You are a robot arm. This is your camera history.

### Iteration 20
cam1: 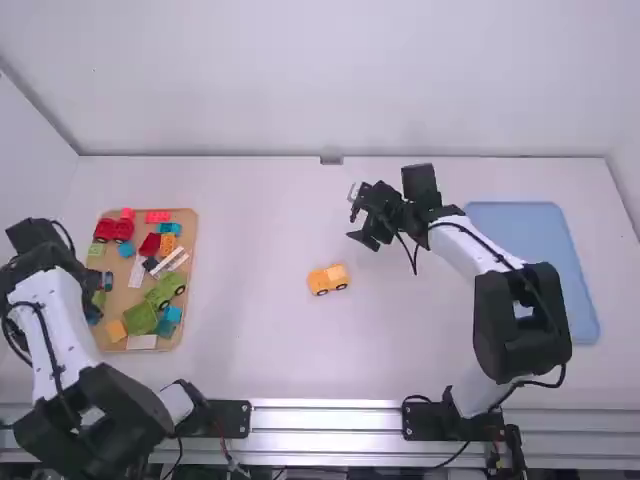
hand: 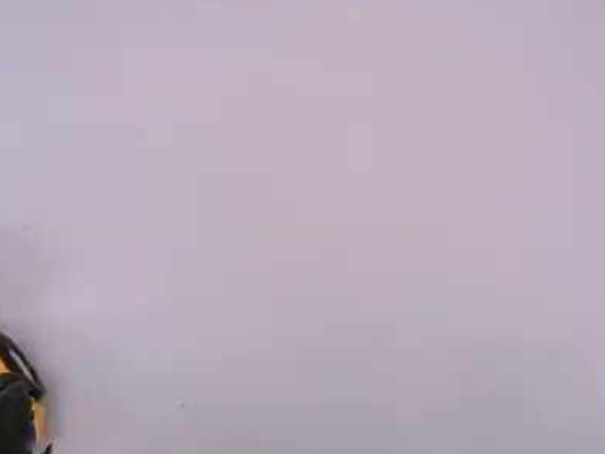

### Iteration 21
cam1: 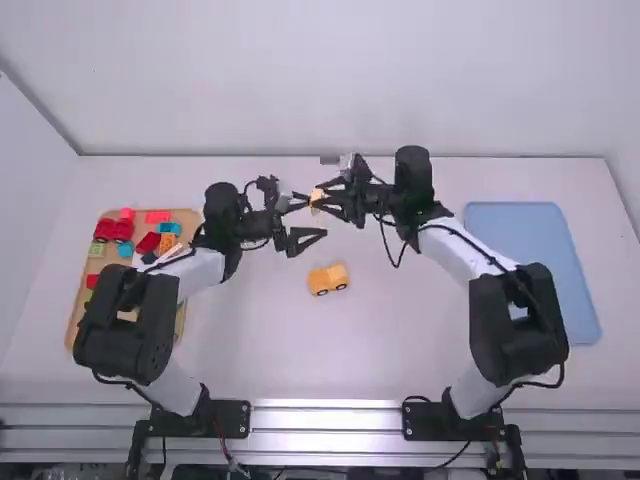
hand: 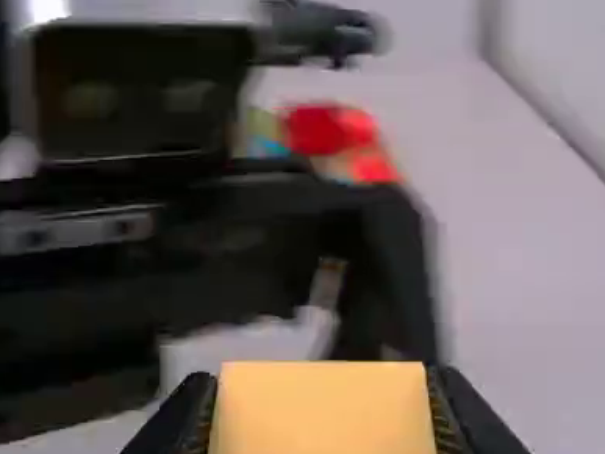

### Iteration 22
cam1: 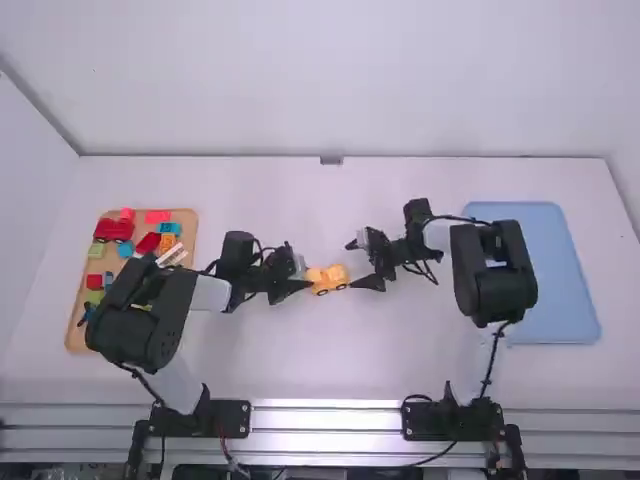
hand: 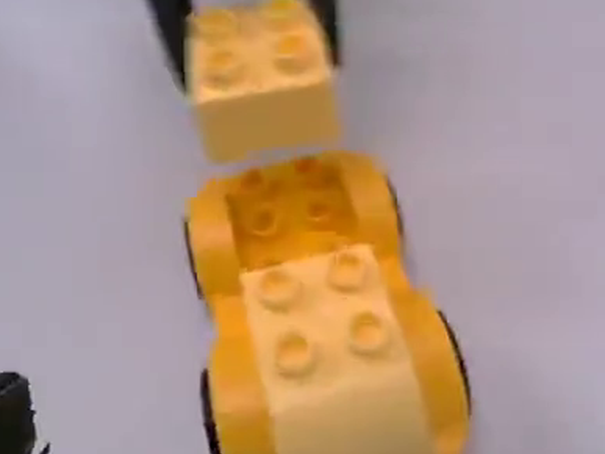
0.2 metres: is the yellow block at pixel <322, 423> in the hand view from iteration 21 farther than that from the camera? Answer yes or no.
no
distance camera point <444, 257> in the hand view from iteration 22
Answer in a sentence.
From the lens, point <444, 257> in the hand view from iteration 22 is about 0.192 metres away.
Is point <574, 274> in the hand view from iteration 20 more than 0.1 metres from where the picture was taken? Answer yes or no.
yes
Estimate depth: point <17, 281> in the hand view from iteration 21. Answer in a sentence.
The range from the camera to point <17, 281> in the hand view from iteration 21 is 0.151 metres.
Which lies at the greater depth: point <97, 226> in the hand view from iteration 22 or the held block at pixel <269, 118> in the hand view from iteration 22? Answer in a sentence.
Between point <97, 226> in the hand view from iteration 22 and the held block at pixel <269, 118> in the hand view from iteration 22, the one lying at greater depth is point <97, 226> in the hand view from iteration 22.
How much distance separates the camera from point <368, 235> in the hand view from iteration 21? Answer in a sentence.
In camera coordinates, point <368, 235> in the hand view from iteration 21 has a depth of 0.165 metres.
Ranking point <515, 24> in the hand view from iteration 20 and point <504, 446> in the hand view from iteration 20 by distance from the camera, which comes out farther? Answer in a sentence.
Out of point <515, 24> in the hand view from iteration 20 and point <504, 446> in the hand view from iteration 20, the one further from the camera is point <515, 24> in the hand view from iteration 20.
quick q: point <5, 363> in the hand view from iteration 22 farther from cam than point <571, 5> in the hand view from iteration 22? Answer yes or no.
no
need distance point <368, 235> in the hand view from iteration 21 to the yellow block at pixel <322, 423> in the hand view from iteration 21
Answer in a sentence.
Measured point to point, point <368, 235> in the hand view from iteration 21 and the yellow block at pixel <322, 423> in the hand view from iteration 21 are 0.081 metres apart.
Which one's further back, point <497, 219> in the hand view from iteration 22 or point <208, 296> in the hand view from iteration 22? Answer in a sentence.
Between point <497, 219> in the hand view from iteration 22 and point <208, 296> in the hand view from iteration 22, the greater distance from the camera belongs to point <497, 219> in the hand view from iteration 22.
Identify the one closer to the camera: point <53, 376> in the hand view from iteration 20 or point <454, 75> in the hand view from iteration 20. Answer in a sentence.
Of point <53, 376> in the hand view from iteration 20 and point <454, 75> in the hand view from iteration 20, the lower depth value goes to point <53, 376> in the hand view from iteration 20.
